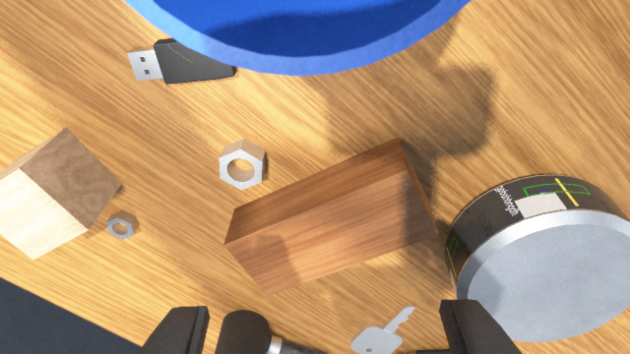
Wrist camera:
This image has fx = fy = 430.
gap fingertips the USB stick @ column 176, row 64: 114 millimetres
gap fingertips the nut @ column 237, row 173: 104 millimetres
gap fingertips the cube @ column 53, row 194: 129 millimetres
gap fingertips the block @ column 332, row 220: 76 millimetres
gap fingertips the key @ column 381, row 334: 171 millimetres
